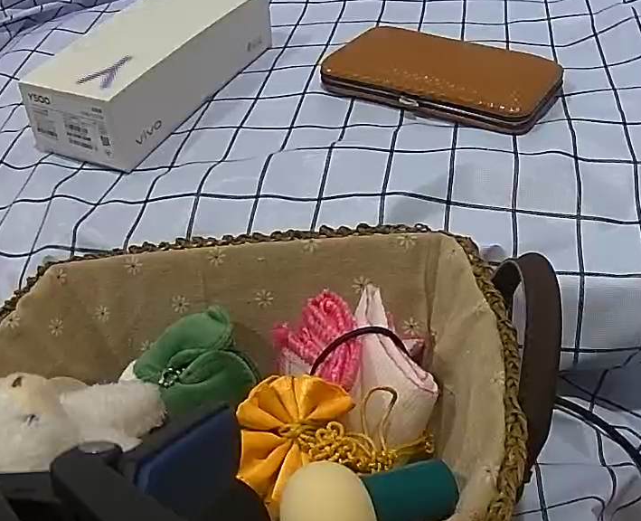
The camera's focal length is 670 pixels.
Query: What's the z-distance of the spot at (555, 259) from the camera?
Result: It's roughly 323 mm from the lens.
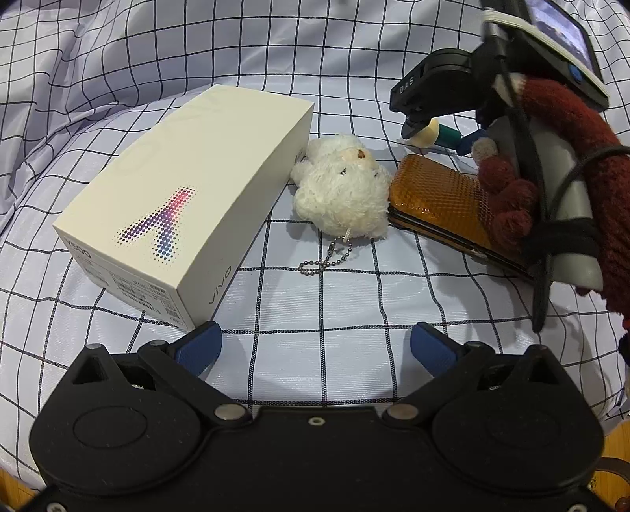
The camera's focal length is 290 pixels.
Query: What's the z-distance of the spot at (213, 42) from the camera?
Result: It's roughly 263 mm from the lens.
